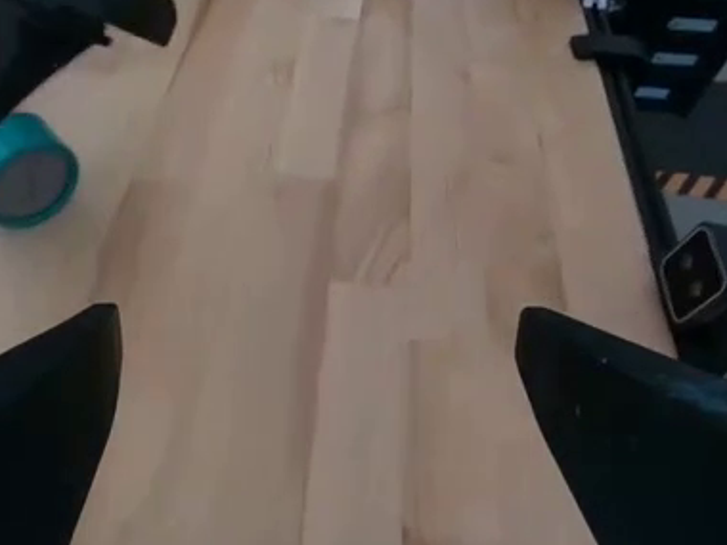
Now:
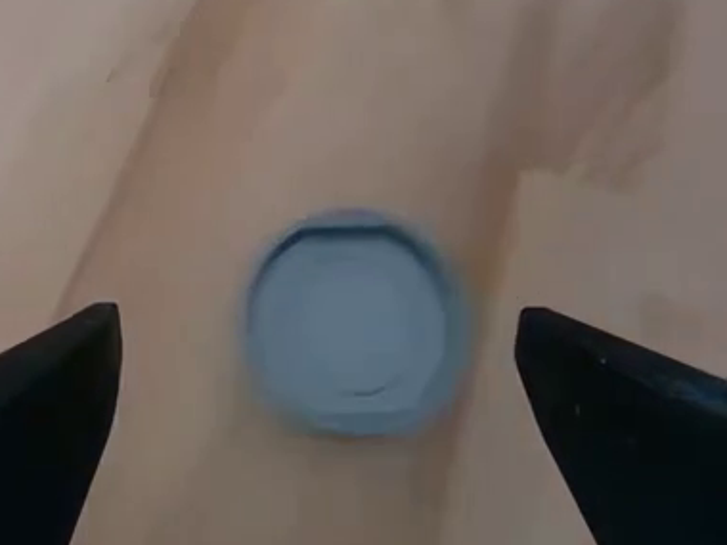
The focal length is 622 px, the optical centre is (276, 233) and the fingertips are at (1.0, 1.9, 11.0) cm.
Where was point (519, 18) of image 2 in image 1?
[320, 196]
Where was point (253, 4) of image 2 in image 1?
[155, 203]
